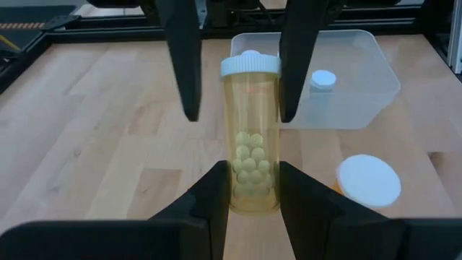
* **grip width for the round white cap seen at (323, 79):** 3 cm.
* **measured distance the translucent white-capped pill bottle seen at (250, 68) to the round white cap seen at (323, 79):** 20 cm.
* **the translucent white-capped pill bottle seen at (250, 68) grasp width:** 2 cm.
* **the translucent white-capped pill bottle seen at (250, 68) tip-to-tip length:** 6 cm.
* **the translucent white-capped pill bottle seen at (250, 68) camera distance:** 9 cm.
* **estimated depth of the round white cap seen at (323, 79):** 26 cm.
